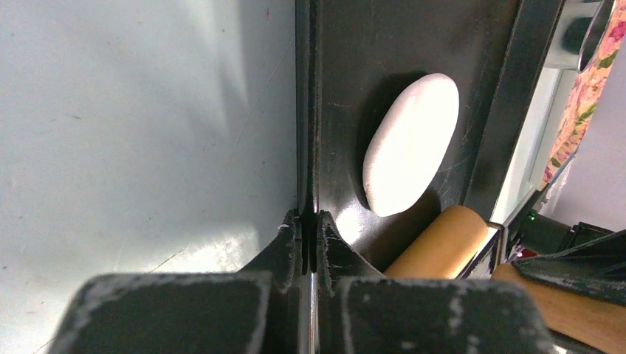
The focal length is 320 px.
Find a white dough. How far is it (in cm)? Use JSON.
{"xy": [410, 143], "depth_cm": 18.3}
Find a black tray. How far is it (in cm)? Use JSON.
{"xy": [372, 43], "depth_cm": 14.5}
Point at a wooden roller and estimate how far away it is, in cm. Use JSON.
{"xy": [438, 254], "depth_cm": 23.1}
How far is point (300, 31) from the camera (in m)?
0.115
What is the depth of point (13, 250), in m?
0.083
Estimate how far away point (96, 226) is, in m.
0.095
